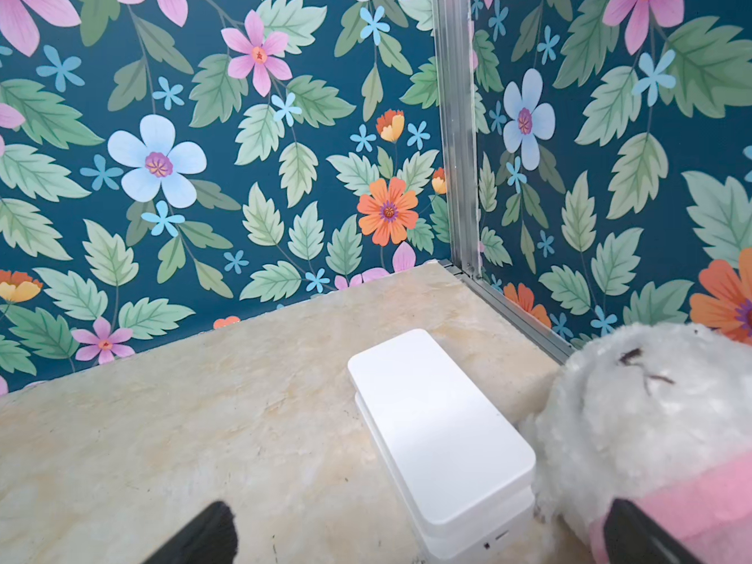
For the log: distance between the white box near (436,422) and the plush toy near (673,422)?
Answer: 0.122 meters
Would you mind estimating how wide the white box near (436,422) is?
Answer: 0.073 meters
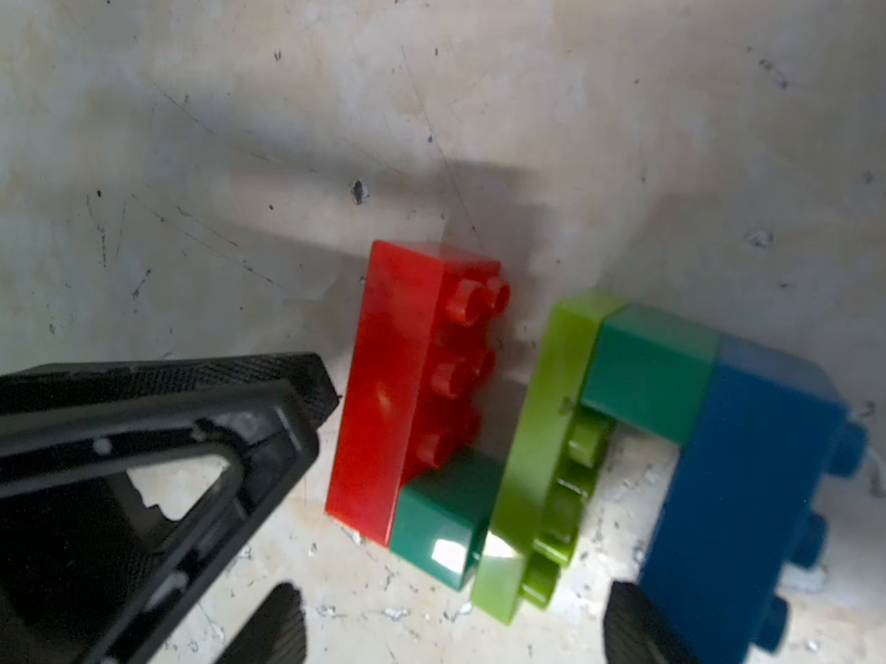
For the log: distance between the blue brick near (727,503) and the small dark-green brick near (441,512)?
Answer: 0.055 meters
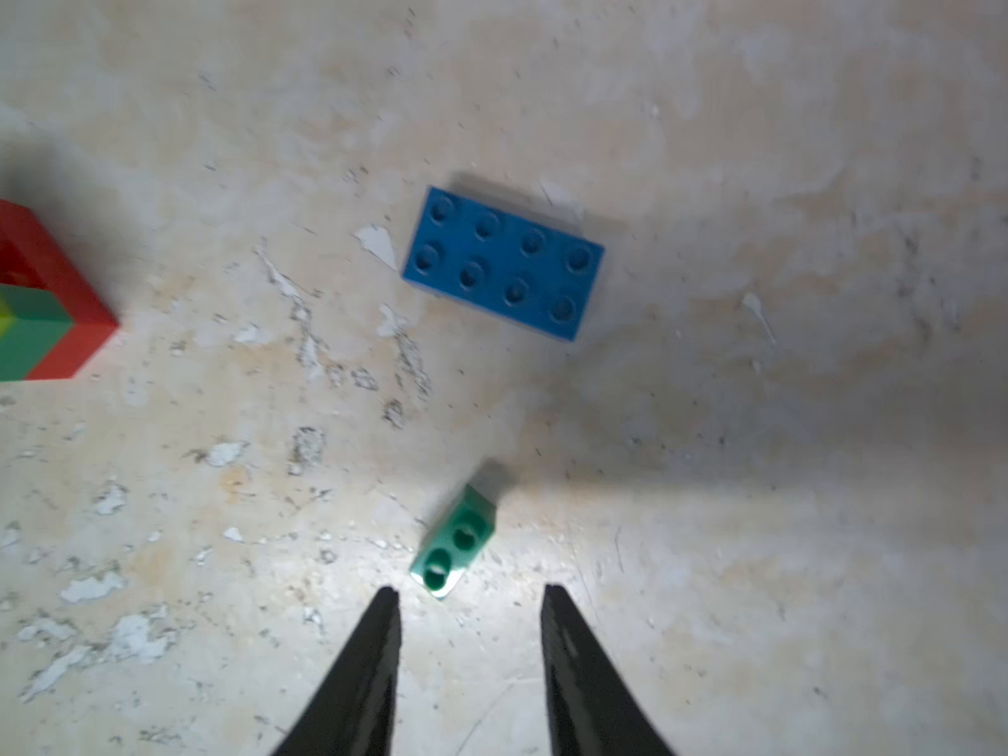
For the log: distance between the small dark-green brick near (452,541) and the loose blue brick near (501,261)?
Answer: 0.089 meters
